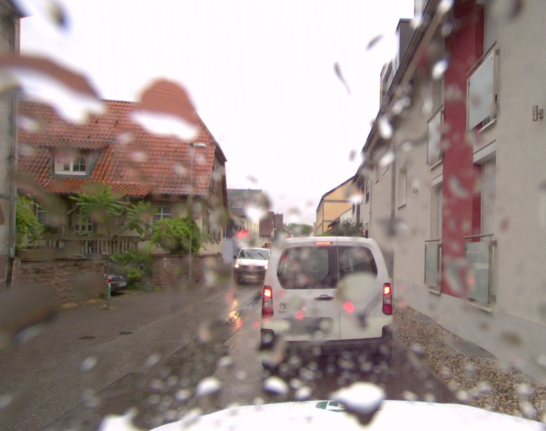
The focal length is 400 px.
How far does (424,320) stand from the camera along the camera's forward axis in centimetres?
819

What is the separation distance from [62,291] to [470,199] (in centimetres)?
1049

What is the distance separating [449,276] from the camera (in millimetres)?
7423

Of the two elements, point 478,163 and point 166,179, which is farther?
point 166,179

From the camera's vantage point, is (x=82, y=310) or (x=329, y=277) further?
(x=82, y=310)

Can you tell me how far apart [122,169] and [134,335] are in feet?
49.3

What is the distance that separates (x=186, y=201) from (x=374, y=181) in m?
9.10

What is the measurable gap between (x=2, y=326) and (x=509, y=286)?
929 centimetres

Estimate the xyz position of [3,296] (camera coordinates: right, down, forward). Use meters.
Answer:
(-5.75, 1.82, 9.77)

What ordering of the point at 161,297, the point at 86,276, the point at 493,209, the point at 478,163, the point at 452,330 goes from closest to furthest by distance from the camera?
the point at 493,209
the point at 478,163
the point at 452,330
the point at 86,276
the point at 161,297

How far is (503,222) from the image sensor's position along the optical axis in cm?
522

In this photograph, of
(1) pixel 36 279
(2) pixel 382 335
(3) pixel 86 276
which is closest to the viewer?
(2) pixel 382 335

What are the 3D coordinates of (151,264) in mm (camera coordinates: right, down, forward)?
(-4987, 2138, 18058)

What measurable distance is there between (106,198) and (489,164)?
11.5 metres

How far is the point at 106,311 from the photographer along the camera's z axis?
10.8 metres

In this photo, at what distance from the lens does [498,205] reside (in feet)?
17.6

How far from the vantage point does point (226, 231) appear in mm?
34108

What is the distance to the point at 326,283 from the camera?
16.3 feet

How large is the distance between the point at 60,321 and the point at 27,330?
2.96ft

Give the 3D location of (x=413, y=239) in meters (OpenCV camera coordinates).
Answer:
(3.98, 0.65, 10.51)

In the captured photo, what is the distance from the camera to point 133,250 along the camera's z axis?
61.0 ft

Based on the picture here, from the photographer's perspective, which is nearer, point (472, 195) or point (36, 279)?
point (472, 195)

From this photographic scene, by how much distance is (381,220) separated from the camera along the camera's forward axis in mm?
16270
